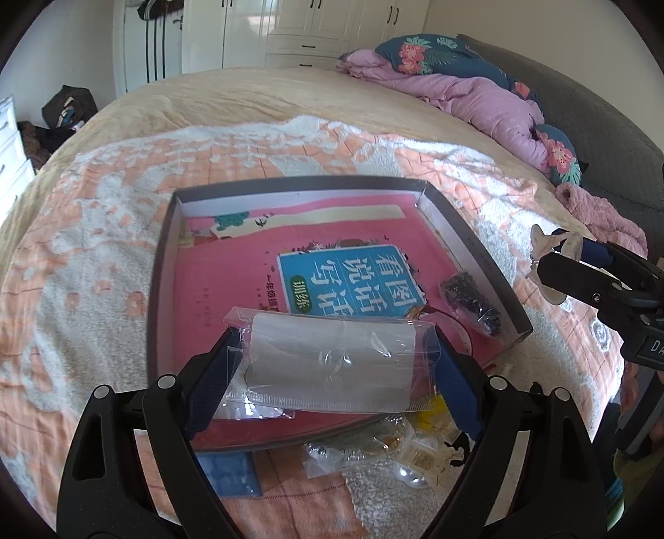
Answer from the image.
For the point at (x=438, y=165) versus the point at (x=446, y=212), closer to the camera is the point at (x=446, y=212).
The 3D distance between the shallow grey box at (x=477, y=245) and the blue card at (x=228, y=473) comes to 30 cm.
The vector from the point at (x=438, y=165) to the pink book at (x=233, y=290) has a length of 38 cm.
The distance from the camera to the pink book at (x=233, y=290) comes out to 20 cm.
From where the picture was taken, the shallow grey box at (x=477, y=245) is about 25 cm away.
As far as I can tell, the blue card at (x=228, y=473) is 10 cm from the camera.
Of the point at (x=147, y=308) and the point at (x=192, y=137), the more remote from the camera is the point at (x=192, y=137).
